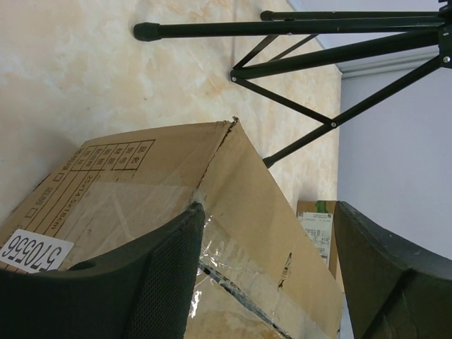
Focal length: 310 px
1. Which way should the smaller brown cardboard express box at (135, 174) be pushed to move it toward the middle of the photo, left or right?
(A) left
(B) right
(B) right
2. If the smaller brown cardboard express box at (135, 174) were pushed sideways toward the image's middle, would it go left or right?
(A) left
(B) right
(B) right
